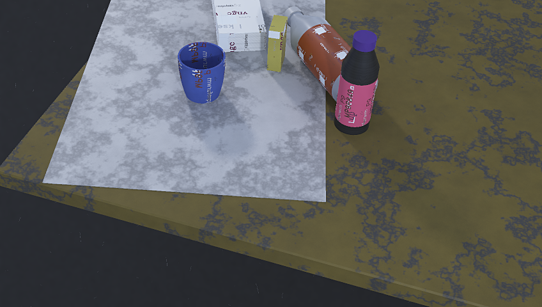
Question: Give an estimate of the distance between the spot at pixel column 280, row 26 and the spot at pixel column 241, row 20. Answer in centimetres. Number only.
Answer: 9.7

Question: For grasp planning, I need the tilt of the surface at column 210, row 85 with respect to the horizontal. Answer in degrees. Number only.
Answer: 84

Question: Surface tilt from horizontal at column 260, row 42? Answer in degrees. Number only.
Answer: 90

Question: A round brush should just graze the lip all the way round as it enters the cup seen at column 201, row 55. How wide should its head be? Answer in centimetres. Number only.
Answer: 6.1

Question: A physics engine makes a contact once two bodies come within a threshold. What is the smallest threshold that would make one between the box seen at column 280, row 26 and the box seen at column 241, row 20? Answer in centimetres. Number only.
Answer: 1.3

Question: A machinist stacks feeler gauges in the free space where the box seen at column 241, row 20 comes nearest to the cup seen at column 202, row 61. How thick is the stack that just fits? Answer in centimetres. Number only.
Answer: 6.8

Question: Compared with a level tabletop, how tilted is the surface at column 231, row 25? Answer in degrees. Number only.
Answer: 0

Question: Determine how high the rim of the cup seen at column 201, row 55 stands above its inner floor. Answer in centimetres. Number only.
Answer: 6.4

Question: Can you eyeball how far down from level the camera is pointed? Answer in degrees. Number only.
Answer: 44

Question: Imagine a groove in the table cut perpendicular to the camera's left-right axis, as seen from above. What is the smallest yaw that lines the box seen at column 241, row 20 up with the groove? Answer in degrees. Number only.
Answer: 10

